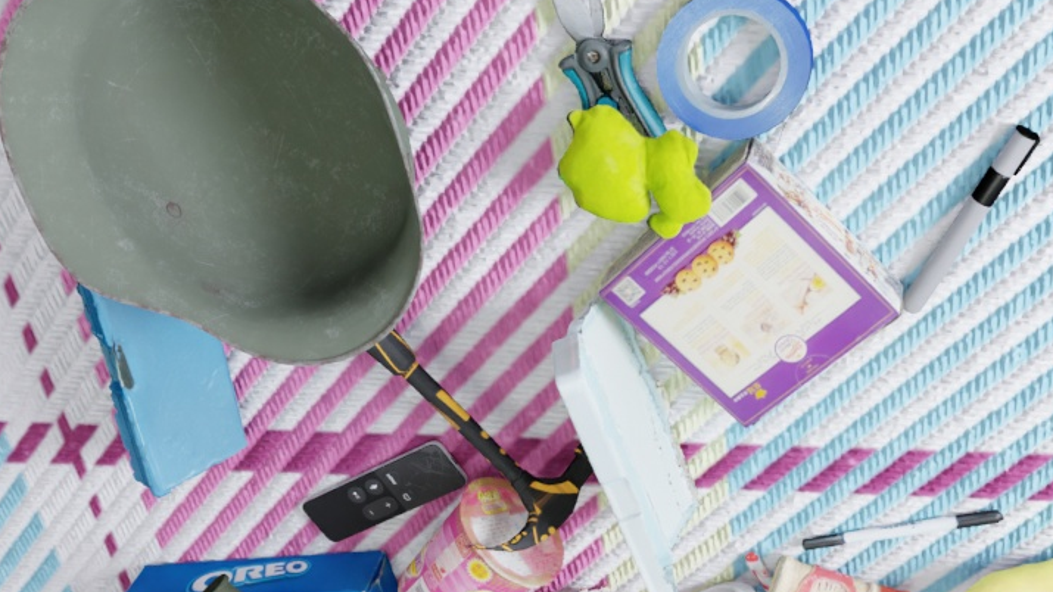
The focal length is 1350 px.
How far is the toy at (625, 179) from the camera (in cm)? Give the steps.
Opposite edges: (566, 150), (711, 204)
Real span across the view ≈ 9.7 cm
Span in the image = √((711 - 566)² + (204 - 150)²) = 155 px
Distance = focal length × real span / span in the image = 1350 × 9.7 / 155 = 84.5 cm
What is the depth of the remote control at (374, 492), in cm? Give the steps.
Opposite edges: (315, 524), (455, 461)
Real span across the view ≈ 12.3 cm
Span in the image = √((455 - 315)² + (524 - 461)²) = 154 px
Distance = focal length × real span / span in the image = 1350 × 12.3 / 154 = 107.8 cm
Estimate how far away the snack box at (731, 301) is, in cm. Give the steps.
Opposite edges: (725, 165), (884, 326)
Real span across the view ≈ 15.1 cm
Span in the image = √((884 - 725)² + (326 - 165)²) = 226 px
Distance = focal length × real span / span in the image = 1350 × 15.1 / 226 = 90.2 cm
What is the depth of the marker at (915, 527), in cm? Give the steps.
Opposite edges: (800, 546), (1002, 515)
Real span across the view ≈ 15.3 cm
Span in the image = √((1002 - 800)² + (546 - 515)²) = 204 px
Distance = focal length × real span / span in the image = 1350 × 15.3 / 204 = 101.2 cm
